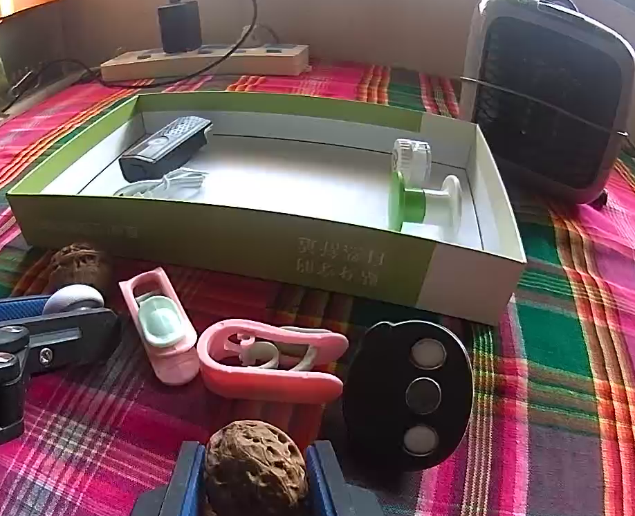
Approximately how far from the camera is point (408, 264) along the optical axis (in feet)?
0.525

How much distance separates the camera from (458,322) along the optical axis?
0.170m

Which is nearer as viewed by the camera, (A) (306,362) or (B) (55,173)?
(A) (306,362)

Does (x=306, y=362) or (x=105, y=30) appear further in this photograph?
(x=105, y=30)

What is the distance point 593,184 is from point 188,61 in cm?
42.7

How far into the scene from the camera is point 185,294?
17.2cm

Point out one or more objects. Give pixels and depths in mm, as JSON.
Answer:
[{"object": "pink clip", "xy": [269, 362], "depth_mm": 136}, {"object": "wrinkled walnut", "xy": [255, 472], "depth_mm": 90}, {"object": "black three-button disc", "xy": [407, 396], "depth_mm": 115}, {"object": "pink-and-mint case", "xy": [162, 334], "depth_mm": 128}]

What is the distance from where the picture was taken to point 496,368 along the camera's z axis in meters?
0.154

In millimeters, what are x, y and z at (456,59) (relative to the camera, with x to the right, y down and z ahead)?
(189, -268, 503)

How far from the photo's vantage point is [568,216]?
25.5 cm

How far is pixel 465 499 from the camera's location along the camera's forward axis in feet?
0.369

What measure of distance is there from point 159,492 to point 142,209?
11.9cm

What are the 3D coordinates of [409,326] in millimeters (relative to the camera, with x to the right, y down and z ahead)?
(29, 21, 132)

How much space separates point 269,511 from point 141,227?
0.429 feet

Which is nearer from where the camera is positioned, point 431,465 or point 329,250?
point 431,465

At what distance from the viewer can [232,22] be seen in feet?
1.726

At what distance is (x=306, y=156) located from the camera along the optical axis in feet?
0.898

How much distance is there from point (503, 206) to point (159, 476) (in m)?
0.181
